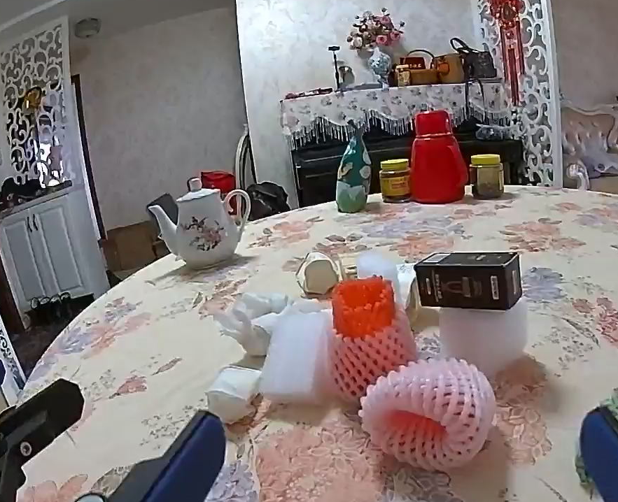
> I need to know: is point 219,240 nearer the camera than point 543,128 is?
Yes
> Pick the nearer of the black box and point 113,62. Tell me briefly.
The black box, I think.
